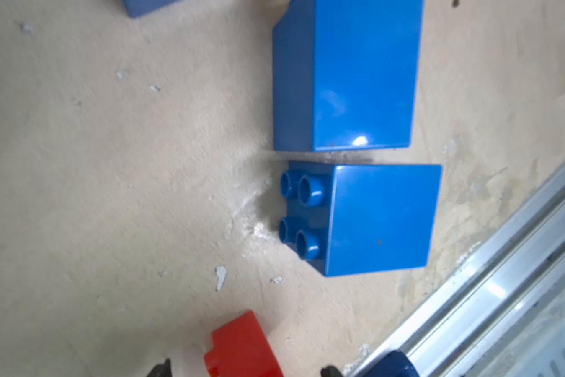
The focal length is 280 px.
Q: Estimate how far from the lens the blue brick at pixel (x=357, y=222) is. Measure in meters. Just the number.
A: 0.084
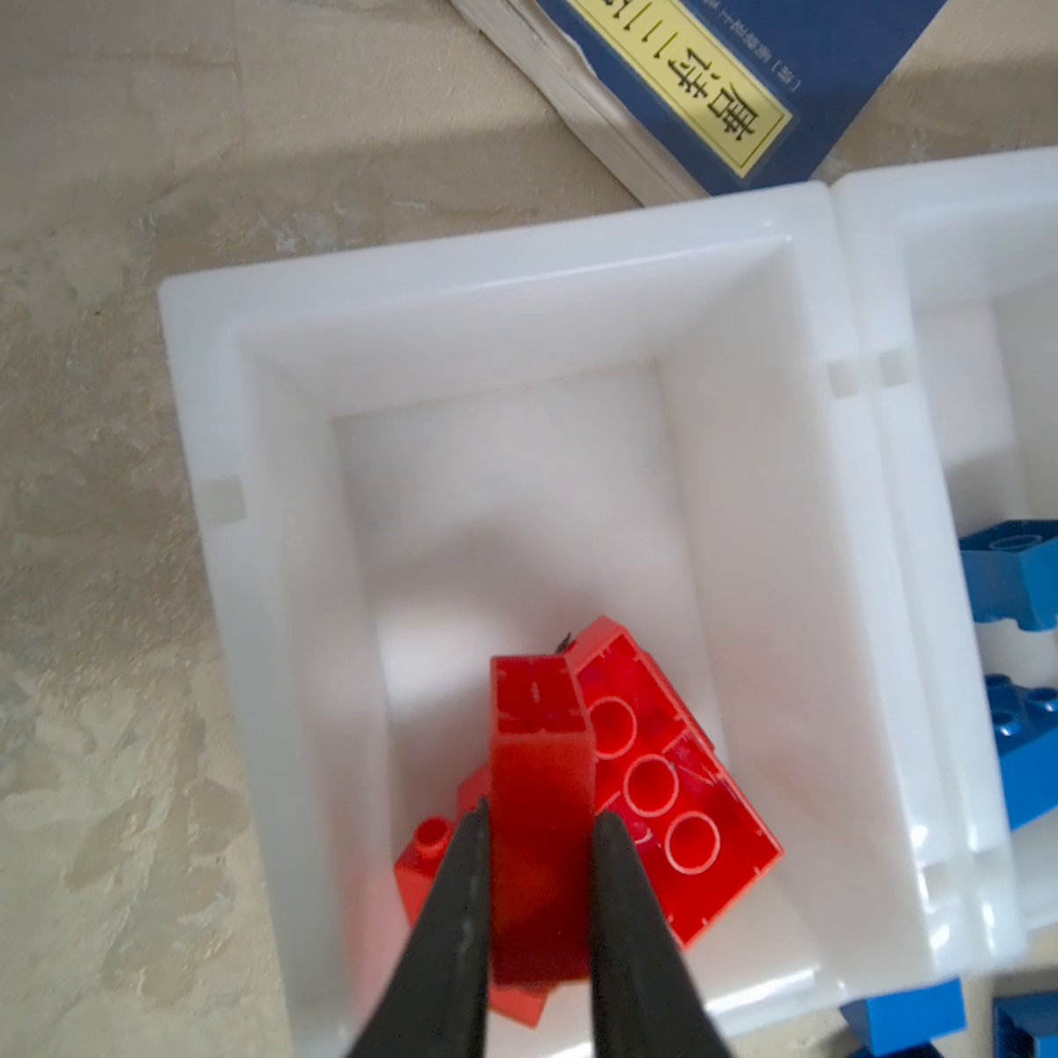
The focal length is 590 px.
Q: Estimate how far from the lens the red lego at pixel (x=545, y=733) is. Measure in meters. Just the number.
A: 0.088
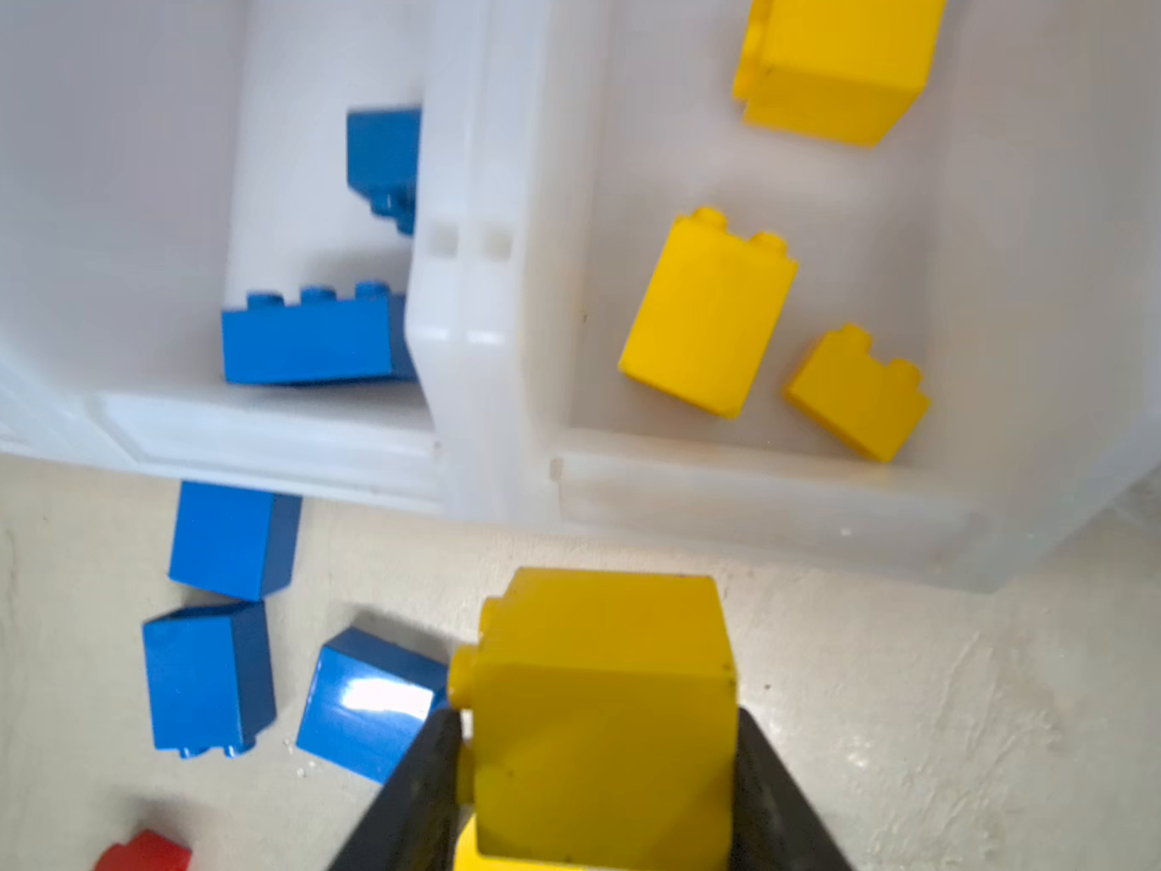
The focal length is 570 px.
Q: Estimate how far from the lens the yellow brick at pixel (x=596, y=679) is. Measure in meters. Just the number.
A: 0.082
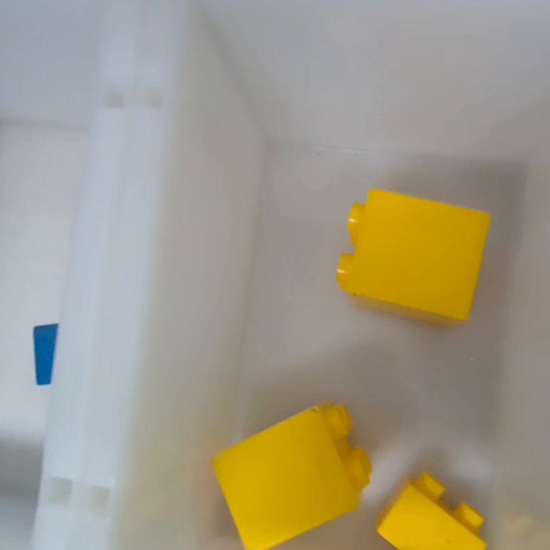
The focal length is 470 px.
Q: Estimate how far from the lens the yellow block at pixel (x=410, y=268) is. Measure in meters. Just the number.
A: 0.146
